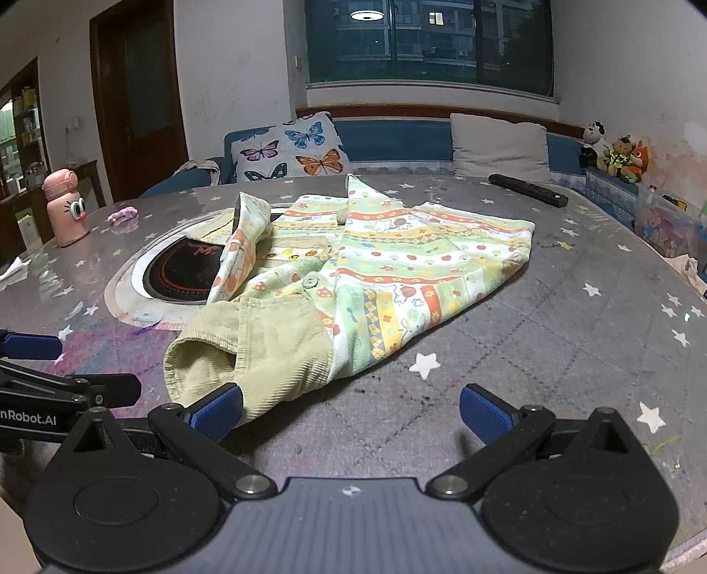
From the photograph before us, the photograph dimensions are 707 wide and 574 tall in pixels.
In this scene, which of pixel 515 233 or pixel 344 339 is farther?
pixel 515 233

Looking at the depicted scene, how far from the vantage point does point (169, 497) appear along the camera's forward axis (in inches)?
1.73

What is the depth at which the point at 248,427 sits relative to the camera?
16.8cm

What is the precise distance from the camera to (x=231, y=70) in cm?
172.6

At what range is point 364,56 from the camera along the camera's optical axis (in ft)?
7.368

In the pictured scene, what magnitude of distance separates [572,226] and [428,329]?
1.127 feet

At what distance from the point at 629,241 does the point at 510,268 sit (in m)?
0.298

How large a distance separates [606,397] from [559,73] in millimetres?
3013

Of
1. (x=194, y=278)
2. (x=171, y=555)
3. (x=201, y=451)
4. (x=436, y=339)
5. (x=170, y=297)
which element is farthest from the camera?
(x=194, y=278)

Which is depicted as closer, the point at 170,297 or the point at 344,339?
the point at 344,339

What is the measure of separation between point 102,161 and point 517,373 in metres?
3.073

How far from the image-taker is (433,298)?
0.794ft

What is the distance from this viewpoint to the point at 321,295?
0.254 meters

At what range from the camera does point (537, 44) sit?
195.1cm

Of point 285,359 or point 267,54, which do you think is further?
point 267,54

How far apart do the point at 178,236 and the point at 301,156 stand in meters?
1.350

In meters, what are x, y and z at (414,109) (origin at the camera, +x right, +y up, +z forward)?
(0.401, 1.183, 1.985)

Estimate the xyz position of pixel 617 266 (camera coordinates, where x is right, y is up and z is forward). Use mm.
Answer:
(313, 29, 307)

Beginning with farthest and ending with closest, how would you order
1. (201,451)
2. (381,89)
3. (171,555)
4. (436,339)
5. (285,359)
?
(381,89), (436,339), (285,359), (201,451), (171,555)

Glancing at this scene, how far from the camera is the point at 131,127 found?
208.0cm

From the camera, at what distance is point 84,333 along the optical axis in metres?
0.243

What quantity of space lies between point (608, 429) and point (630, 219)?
1797mm

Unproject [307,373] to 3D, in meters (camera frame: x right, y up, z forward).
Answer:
(-0.024, -0.046, 0.173)
